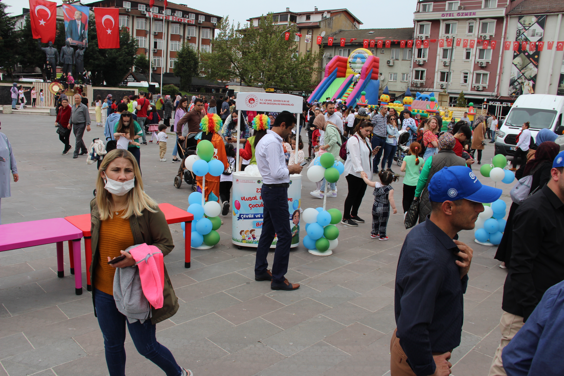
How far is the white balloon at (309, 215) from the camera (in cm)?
575.4
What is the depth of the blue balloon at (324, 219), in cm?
572.3
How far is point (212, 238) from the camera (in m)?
5.777
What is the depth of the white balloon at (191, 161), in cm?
600.4
